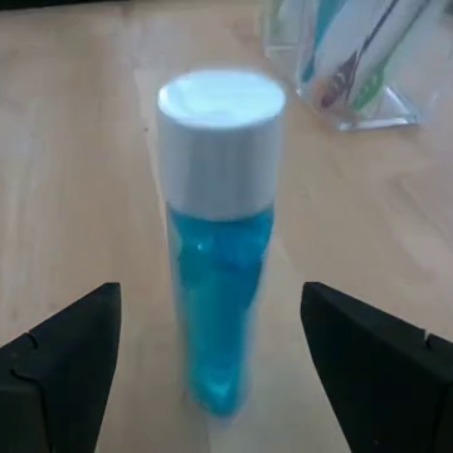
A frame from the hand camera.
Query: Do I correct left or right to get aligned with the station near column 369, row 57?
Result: right
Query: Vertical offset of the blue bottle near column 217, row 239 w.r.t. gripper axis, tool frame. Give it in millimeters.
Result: up 27 mm
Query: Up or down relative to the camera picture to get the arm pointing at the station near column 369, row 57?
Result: up
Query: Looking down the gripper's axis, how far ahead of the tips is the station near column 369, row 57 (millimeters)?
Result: approximately 132 mm
